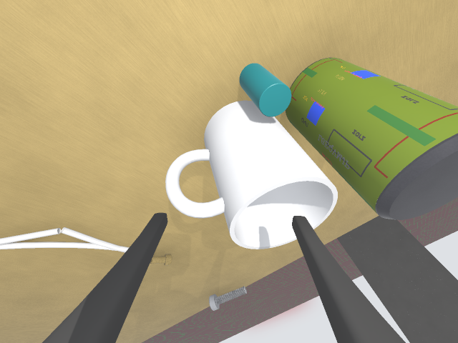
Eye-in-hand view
the cylinder @ (x=265, y=90) depth along approach from fingertips (millimetres):
48
end effector tip to the mug @ (x=251, y=172) distance (millimetres):
29
jaw alignment to the bolt @ (x=162, y=259) (millimetres):
101 left and 173 down
required lateral move for the can @ (x=379, y=136):
right
horizontal and vertical fingertip correction for the bolt @ (x=218, y=300) (millimetres):
27 left and 383 down
axial distance tip to the bolt @ (x=218, y=300) (millimetres):
216
gripper lateral delta to the cylinder @ (x=265, y=90) (millimetres):
22 right
